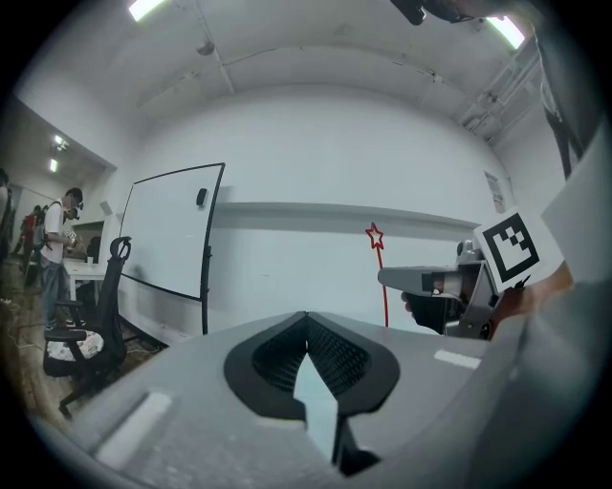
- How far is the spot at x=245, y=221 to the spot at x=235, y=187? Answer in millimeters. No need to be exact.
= 271
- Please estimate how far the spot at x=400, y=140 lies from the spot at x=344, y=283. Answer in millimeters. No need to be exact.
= 1387
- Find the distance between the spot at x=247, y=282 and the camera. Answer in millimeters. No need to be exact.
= 1019
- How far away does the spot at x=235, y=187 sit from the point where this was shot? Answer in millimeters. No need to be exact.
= 985
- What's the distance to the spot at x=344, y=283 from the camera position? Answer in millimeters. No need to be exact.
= 1013
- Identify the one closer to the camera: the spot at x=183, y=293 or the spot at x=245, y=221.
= spot at x=183, y=293
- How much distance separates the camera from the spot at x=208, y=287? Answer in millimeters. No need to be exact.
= 1011
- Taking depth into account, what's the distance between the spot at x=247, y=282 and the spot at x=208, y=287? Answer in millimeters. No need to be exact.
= 349
